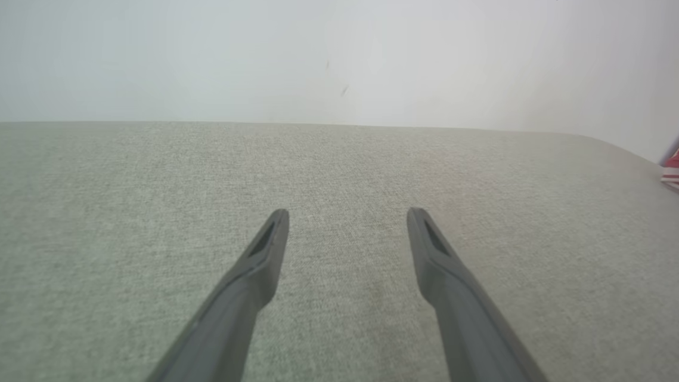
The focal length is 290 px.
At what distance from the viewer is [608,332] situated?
0.394 feet

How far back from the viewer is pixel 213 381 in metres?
0.056

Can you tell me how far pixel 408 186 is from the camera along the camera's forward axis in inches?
7.77

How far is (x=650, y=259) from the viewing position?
0.174 m

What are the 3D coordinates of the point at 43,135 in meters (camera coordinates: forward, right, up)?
(0.189, -0.198, 0.037)

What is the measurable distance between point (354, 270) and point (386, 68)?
434mm

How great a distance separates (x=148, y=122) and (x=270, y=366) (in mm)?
224

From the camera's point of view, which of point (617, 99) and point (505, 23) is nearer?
point (505, 23)

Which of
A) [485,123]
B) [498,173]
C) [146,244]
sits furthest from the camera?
[485,123]

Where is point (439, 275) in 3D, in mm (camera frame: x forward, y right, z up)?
(76, 27, -23)

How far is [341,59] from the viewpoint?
17.78 inches

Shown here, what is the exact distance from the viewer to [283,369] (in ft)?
0.288

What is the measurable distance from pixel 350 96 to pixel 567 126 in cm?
60.3

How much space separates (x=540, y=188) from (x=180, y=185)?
0.864 ft

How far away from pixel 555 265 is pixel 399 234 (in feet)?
0.294

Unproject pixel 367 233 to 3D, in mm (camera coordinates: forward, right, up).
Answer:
(147, 14, -22)

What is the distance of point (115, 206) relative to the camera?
0.135 m

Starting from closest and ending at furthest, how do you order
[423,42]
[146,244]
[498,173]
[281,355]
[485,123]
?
[281,355]
[146,244]
[498,173]
[423,42]
[485,123]

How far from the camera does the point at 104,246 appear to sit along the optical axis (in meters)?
0.115

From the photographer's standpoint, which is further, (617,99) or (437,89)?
(617,99)

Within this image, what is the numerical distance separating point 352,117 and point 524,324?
0.435 metres

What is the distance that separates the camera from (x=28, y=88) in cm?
33.9

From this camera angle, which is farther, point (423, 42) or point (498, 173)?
point (423, 42)
